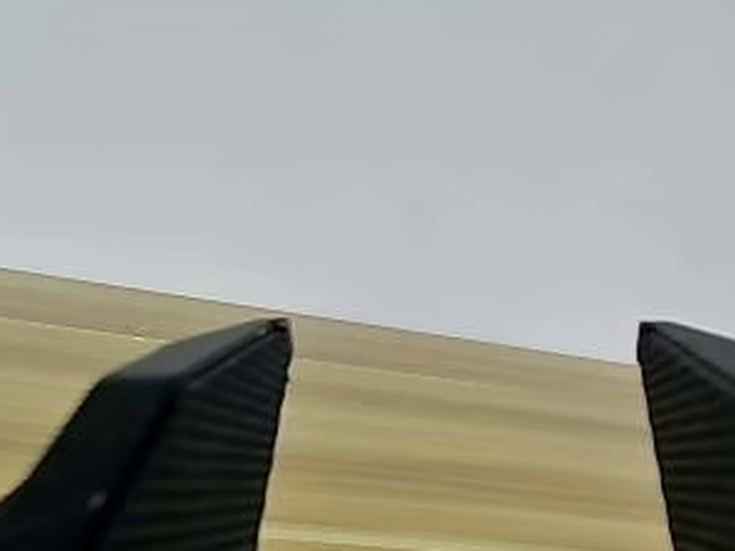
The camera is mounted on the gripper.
| depth at the point at 443,207 | 729 mm |
| the point at 318,252 distance from viewpoint | 730 mm |
| the point at 473,92 depth (from camera) | 704 mm |
| the point at 114,215-the point at 215,429 closer to camera | The point at 215,429 |
| camera depth of the point at 436,225 | 733 mm |
| the point at 539,335 distance to camera | 769 mm |
